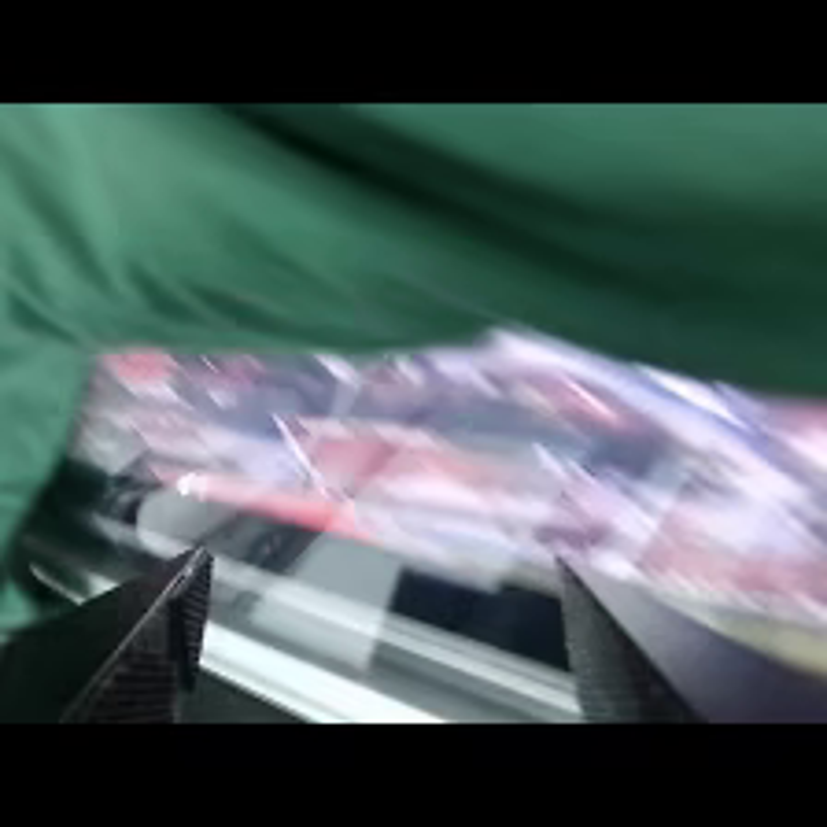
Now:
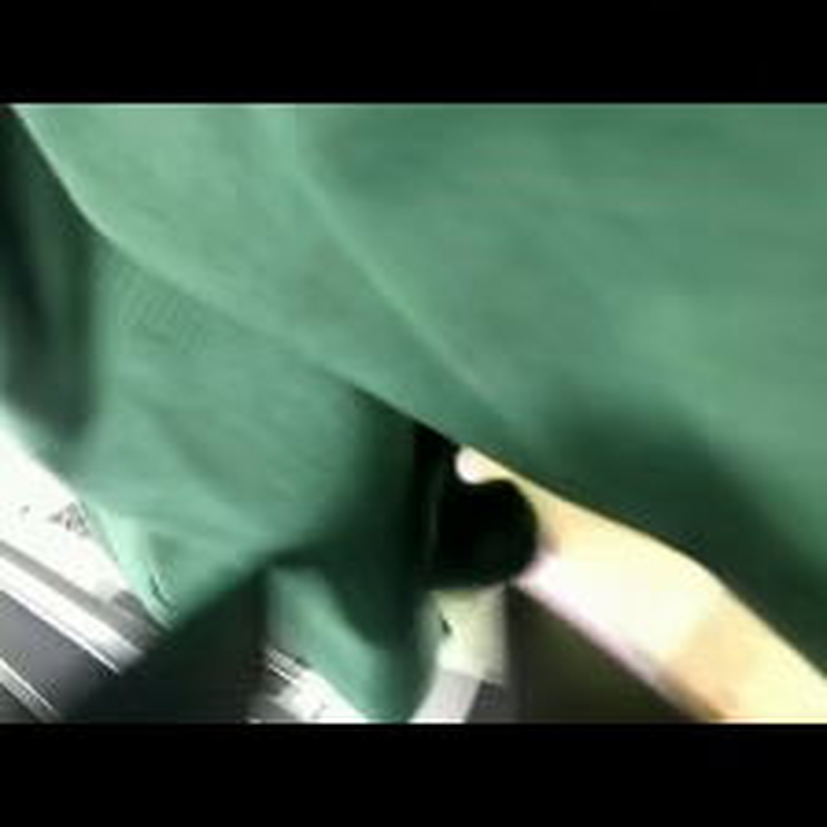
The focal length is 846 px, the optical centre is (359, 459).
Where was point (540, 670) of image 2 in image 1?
on the gripper
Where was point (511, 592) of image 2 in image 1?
on the gripper
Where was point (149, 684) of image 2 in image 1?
on the gripper
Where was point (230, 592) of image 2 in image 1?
on the gripper
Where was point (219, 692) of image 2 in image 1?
on the gripper
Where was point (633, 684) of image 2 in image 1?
on the gripper
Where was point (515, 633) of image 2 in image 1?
on the gripper
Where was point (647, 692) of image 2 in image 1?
on the gripper
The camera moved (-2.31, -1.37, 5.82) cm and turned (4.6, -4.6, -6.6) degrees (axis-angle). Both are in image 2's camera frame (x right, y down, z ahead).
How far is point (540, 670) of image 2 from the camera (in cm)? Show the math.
Match in image 1: it moves with the camera, so can't triangulate
Depth ≈ 11.2 cm
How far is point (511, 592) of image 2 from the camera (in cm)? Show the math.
Match in image 1: it moves with the camera, so can't triangulate
Depth ≈ 13.9 cm
